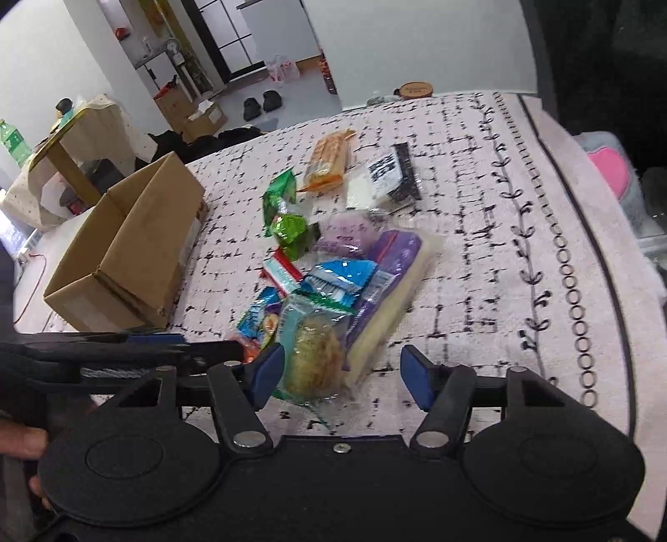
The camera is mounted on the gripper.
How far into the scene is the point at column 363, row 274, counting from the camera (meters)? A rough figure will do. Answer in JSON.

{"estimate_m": 0.20}

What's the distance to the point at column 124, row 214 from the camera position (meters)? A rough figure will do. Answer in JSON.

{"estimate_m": 0.38}

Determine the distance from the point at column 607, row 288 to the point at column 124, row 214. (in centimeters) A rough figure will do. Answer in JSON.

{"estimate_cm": 57}

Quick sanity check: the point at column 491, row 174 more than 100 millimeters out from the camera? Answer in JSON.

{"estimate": true}

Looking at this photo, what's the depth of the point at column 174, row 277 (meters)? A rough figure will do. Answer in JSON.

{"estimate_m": 0.28}

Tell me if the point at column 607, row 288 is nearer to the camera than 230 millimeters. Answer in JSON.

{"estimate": true}

